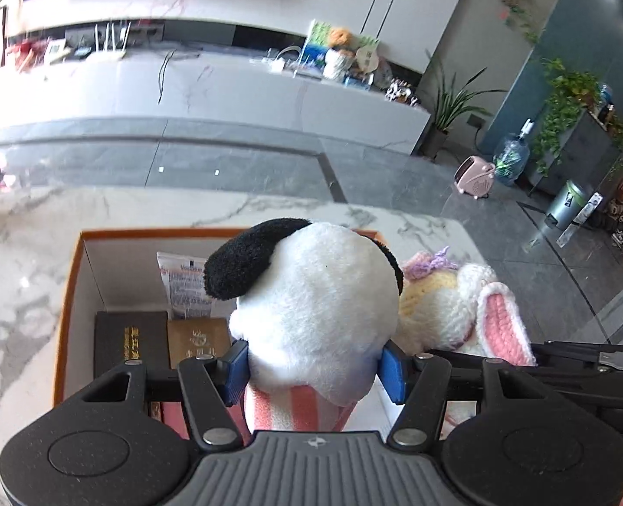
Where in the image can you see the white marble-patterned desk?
[20, 253]

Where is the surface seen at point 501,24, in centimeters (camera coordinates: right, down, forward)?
(127.0, -156.9, 149.8)

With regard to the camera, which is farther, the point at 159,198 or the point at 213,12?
the point at 213,12

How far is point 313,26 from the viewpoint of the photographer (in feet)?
4.72

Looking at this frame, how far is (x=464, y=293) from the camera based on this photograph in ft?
0.53

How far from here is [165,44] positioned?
4.540ft

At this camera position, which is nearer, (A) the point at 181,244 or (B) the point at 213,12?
(A) the point at 181,244

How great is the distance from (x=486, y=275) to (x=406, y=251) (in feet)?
1.23

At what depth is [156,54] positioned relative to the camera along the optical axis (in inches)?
49.32

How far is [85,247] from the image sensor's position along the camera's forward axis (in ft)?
0.78

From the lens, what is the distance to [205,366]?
96 millimetres

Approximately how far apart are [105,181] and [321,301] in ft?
4.03

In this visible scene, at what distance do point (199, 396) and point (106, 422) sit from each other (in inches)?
1.02

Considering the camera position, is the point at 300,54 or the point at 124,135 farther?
the point at 300,54

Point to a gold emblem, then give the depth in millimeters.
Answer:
(198, 337), 281 millimeters

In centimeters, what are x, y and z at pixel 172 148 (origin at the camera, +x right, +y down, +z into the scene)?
(-60.1, -45.6, 127.1)

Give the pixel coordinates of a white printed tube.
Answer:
[183,283]

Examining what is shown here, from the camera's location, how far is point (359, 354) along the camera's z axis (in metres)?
0.12

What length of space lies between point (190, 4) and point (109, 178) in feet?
3.29

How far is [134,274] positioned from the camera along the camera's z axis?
288 mm
